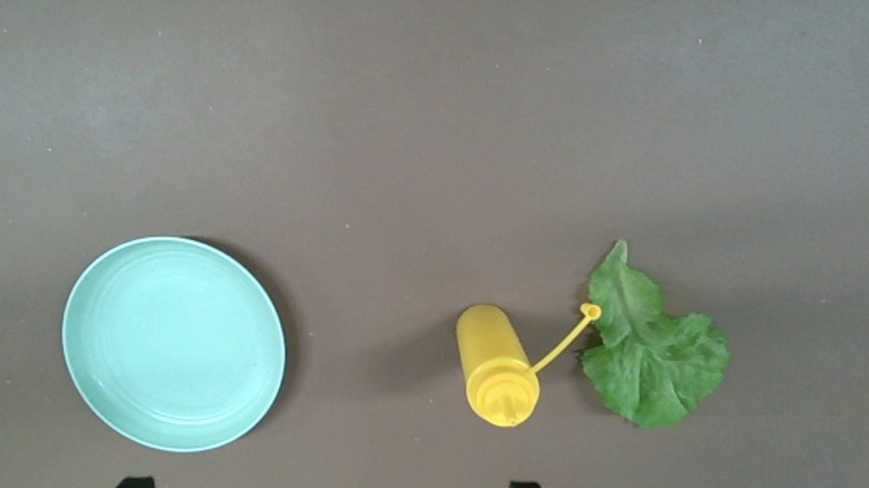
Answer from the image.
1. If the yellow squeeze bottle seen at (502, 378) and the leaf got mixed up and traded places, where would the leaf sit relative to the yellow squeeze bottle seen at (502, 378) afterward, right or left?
left
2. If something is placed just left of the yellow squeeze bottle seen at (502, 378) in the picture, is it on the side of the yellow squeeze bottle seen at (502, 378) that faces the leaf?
no
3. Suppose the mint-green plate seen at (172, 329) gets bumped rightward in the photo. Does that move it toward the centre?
yes
